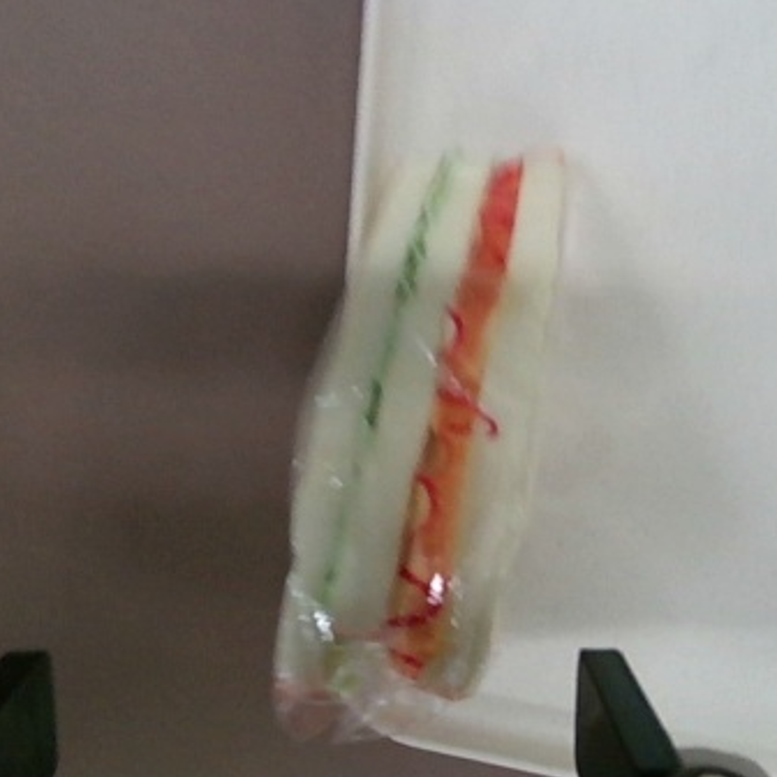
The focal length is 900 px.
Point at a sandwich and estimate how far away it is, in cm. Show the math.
Pixel: (424, 422)
Edge pixels: (304, 424), (535, 458)
Apparent size = sqrt((535 - 304)^2 + (458 - 424)^2) = 233 px
Real size ≈ 5.6 cm
Depth = focal length * real size / apparent size = 900 * 5.6 / 233 = 21.6 cm
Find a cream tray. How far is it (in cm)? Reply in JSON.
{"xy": [764, 144], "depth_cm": 24.0}
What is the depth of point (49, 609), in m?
0.330
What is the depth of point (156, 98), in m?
0.275
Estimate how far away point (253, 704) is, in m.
0.321
